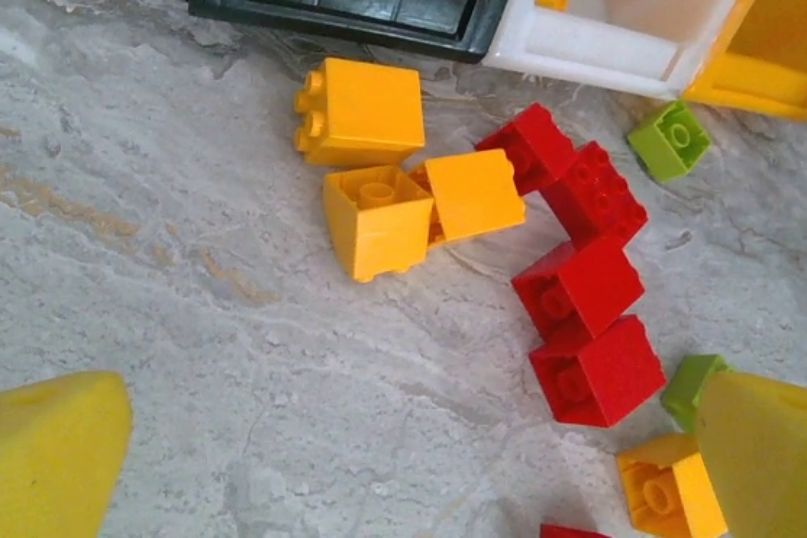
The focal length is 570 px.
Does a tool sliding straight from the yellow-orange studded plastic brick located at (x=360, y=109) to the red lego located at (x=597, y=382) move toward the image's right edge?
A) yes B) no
A
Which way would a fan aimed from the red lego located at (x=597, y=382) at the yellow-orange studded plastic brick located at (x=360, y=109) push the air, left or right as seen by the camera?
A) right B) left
B
